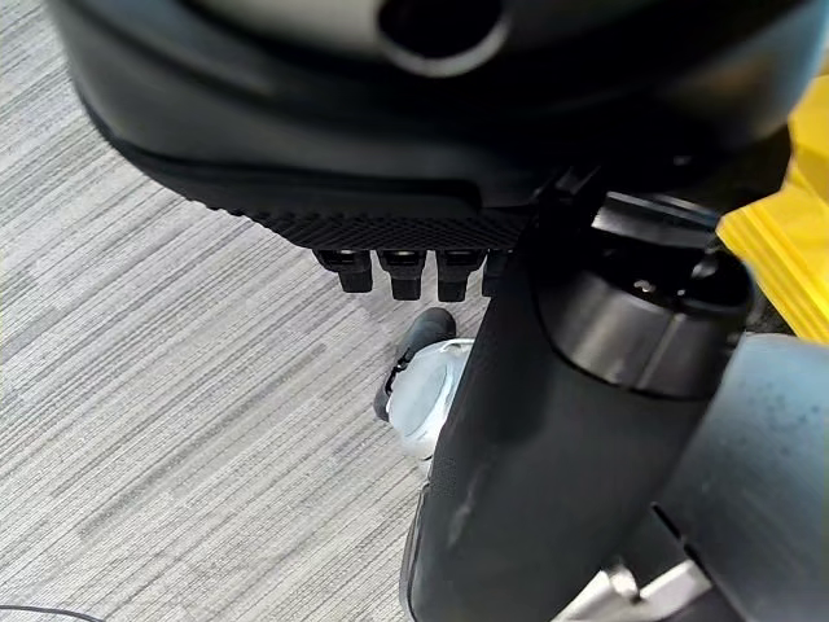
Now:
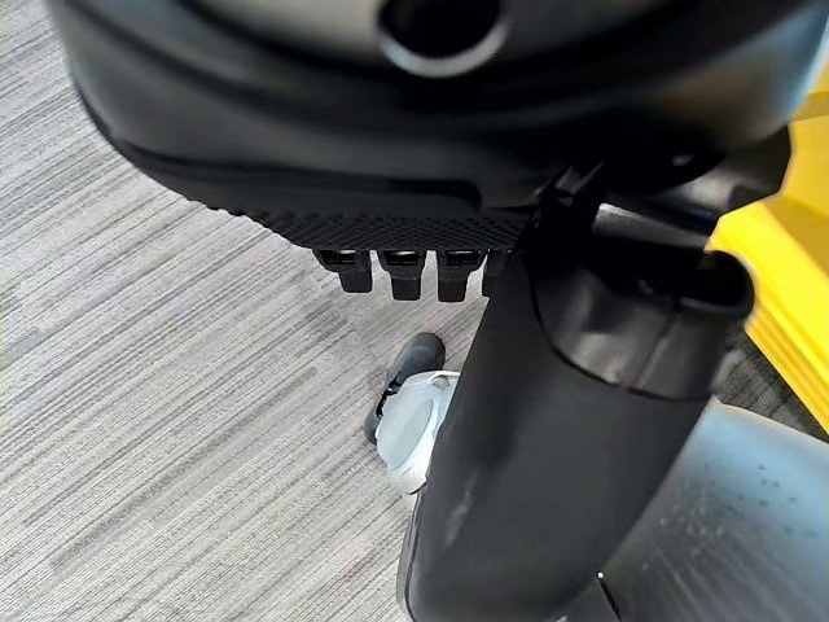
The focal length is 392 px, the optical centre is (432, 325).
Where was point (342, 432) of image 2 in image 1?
[352, 408]
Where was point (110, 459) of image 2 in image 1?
[130, 434]
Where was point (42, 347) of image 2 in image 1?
[59, 326]
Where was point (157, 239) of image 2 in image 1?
[165, 214]
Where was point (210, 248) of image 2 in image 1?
[217, 223]
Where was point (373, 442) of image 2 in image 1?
[384, 417]
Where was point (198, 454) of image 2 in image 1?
[213, 429]
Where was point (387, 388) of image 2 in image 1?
[397, 364]
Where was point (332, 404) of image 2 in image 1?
[342, 381]
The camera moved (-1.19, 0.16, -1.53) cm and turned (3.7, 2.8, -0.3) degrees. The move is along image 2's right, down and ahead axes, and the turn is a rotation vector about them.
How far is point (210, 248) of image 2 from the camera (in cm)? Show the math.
Match in image 1: (217, 223)
Lens distortion: small
Without the rotation = (217, 223) rotated by (-3.7, -2.8, 0.3) degrees = (195, 246)
Shift in x = 195 − 210 = -15 px
Pixels from centre = 195 − 432 = -237 px
Depth = (focal length × move right − pixels from centre × move ahead) / shift = (392 × (-1.19) − (-237) × (-1.53)) / (-15) = (-466.48 − 362.61) / (-15) = -829.09 / (-15) = 55.3 cm
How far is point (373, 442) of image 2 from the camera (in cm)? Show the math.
Match in image 1: (384, 417)
Lens distortion: small
Without the rotation = (384, 417) rotated by (-3.7, -2.8, 0.3) degrees = (363, 445)
Shift in x = 363 − 373 = -10 px
Pixels from centre = 363 − 432 = -69 px
Depth = (focal length × move right − pixels from centre × move ahead) / shift = (392 × (-1.19) − (-69) × (-1.53)) / (-10) = (-466.48 − 105.57) / (-10) = -572.05 / (-10) = 57.2 cm
